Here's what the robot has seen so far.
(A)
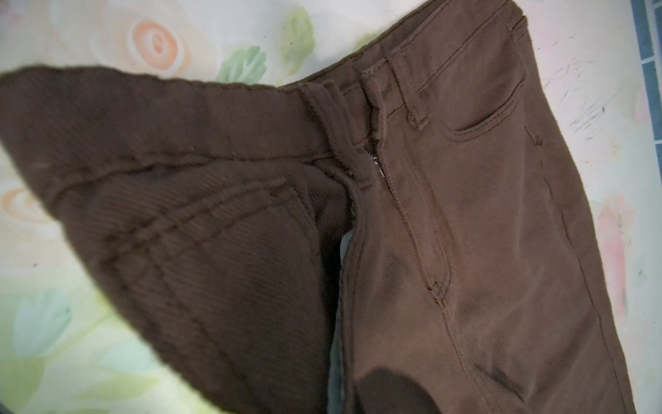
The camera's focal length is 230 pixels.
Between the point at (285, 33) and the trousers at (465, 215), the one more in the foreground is the point at (285, 33).
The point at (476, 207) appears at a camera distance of 20.8 centimetres.
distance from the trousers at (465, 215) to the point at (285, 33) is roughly 19.3 centimetres
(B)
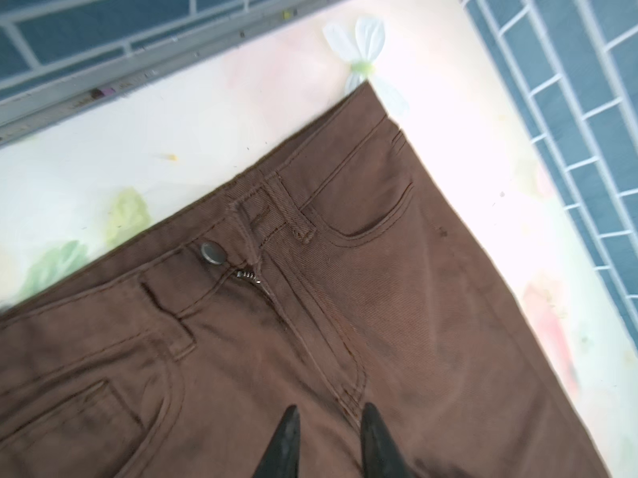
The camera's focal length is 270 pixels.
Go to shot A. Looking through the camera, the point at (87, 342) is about 12.1 centimetres away.
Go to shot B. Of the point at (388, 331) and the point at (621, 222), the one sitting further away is the point at (621, 222).
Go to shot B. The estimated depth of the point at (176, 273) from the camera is 18.4 centimetres.
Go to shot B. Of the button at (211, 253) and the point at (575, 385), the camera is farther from the point at (575, 385).
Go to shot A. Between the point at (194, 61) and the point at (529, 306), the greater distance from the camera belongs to the point at (529, 306).
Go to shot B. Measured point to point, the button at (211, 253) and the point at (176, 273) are 2.6 centimetres apart.
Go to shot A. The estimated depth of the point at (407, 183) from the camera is 17.6 centimetres.
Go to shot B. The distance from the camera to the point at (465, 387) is 27.6 centimetres.
